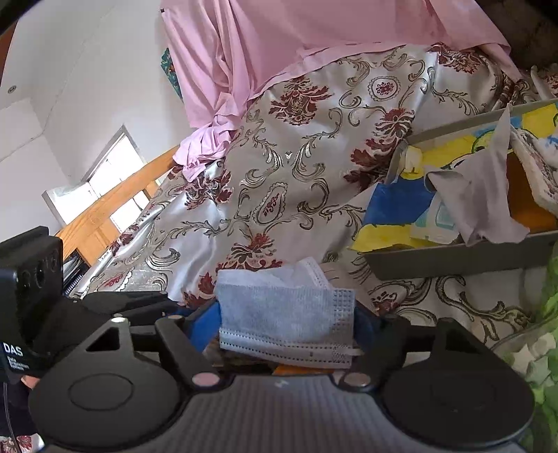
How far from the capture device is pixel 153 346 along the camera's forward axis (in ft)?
0.249

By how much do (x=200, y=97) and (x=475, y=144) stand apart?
3.315ft

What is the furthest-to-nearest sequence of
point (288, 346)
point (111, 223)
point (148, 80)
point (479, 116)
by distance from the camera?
1. point (148, 80)
2. point (111, 223)
3. point (479, 116)
4. point (288, 346)

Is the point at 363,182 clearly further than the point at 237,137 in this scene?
No

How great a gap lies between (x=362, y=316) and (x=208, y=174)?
1.826 feet

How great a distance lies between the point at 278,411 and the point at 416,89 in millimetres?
460

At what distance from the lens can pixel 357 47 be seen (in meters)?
0.478

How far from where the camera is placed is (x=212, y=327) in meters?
0.118

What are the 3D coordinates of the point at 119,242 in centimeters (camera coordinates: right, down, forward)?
(-29.9, 0.1, 40.6)

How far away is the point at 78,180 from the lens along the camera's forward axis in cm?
168.4

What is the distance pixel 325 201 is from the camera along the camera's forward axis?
1.191ft

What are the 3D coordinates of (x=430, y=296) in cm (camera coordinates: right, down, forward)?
(11.4, 4.2, 17.3)

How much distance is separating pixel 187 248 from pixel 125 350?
319 millimetres

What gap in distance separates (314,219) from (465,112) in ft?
1.005

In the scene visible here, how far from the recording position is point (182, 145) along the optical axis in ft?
2.296

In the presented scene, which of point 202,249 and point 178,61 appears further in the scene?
point 178,61

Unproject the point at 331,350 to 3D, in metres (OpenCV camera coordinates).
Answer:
(0.024, 0.053, 0.117)

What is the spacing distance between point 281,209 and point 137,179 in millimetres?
471

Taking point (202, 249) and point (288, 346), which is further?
point (202, 249)

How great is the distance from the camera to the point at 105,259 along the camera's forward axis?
37.6 cm

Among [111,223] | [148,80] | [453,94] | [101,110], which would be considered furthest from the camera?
[101,110]

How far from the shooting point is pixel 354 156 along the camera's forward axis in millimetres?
356

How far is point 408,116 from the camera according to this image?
326mm
